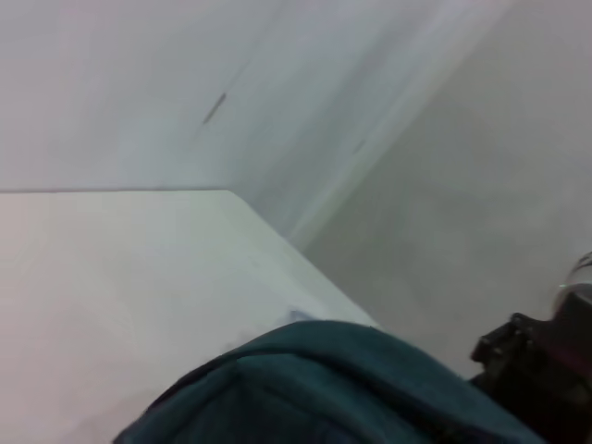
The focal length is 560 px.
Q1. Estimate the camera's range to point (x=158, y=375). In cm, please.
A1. It's about 43.6 centimetres away.

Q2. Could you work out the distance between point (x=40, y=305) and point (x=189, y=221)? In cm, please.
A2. The distance is about 30.4 centimetres.

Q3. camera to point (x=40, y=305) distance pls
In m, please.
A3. 0.412 metres.

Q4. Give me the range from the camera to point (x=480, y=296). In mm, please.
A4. 1590 millimetres or so.

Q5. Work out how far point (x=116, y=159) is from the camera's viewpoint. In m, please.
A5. The camera is 0.572 metres from point (x=116, y=159).

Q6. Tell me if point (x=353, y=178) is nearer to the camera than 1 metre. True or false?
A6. false

